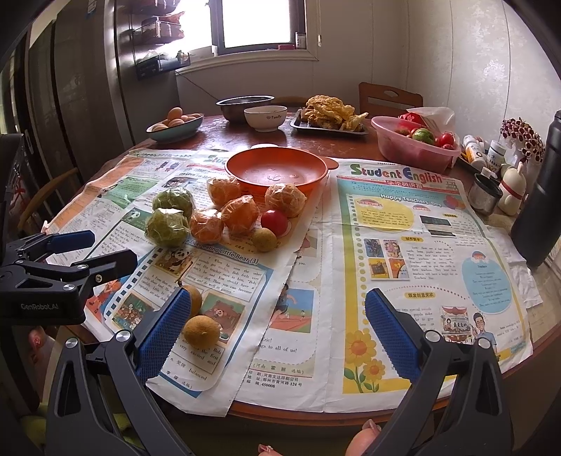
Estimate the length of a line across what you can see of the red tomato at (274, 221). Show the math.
Real span ≈ 3.1 cm
Edges: (262, 213), (287, 230)
Span in pixels = √((287 - 262)² + (230 - 213)²) = 30 px
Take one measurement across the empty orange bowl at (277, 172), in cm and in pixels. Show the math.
Real span ≈ 14.8 cm
Edges: (228, 173), (328, 169)
Span in pixels = √((328 - 228)² + (173 - 169)²) = 100 px
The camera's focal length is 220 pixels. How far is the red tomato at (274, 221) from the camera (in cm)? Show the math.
Distance = focal length · real span / span in pixels = 220 · 3.1 / 30 = 22.7 cm
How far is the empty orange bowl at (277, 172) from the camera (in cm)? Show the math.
Distance = focal length · real span / span in pixels = 220 · 14.8 / 100 = 32.6 cm
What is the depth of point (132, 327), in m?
0.147
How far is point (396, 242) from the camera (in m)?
0.218
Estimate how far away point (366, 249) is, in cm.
21.3
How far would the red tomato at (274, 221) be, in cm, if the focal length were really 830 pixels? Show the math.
Distance = focal length · real span / span in pixels = 830 · 3.1 / 30 = 85.8 cm
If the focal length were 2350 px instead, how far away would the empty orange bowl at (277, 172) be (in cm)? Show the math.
Distance = focal length · real span / span in pixels = 2350 · 14.8 / 100 = 347.8 cm
